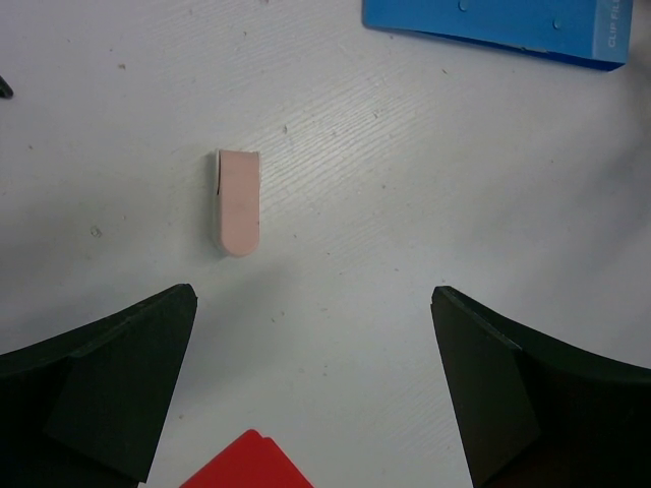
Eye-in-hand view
Please estimate how far the blue folder lies ahead of the gripper tips along its pointing axis.
[a] 25 centimeters
[b] 38 centimeters
[c] 56 centimeters
[a] 25 centimeters
Tell me whether the blue folder sits left of the fingers.
[a] No
[b] Yes
[a] No
